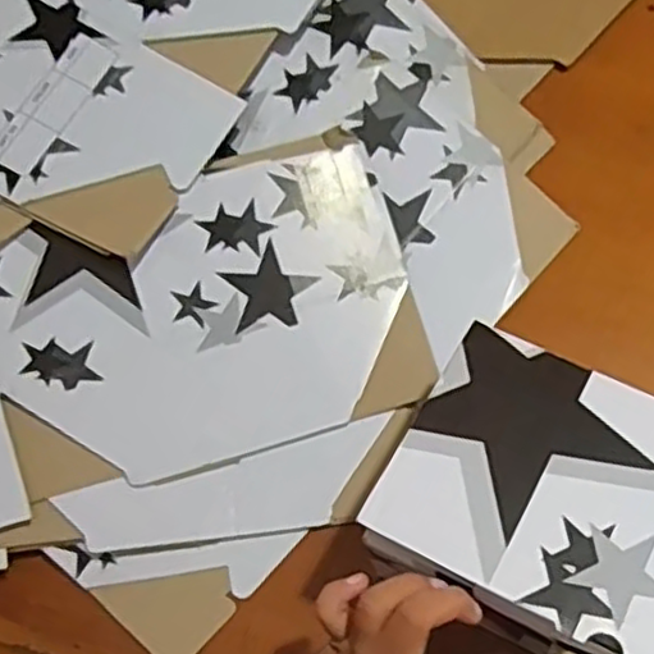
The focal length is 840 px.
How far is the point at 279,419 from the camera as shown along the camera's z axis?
56.9 centimetres

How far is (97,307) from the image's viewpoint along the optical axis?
0.58 meters

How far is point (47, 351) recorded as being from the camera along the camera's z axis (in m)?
0.58

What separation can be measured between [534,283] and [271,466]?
23.0 cm

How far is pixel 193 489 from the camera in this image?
22.07 inches

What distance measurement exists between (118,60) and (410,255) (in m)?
0.24

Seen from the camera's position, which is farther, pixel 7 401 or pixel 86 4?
pixel 86 4

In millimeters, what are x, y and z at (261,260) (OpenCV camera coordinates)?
(-41, -41, 590)

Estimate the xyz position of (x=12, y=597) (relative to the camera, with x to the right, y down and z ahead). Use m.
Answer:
(-0.203, 0.179, 0.557)

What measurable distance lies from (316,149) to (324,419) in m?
0.19

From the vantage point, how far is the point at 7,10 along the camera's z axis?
2.105 feet

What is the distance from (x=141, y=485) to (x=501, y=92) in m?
0.40

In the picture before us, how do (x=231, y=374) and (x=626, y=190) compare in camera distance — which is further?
(x=626, y=190)

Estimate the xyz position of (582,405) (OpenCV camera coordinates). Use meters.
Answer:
(0.145, 0.045, 0.458)

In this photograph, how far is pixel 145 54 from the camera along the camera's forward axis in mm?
636

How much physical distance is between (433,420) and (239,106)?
285 mm

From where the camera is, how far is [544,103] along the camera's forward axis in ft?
2.20

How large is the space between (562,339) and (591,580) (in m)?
0.23

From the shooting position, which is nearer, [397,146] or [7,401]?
[7,401]

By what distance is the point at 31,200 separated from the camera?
0.60 meters

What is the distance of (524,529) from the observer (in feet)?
1.37
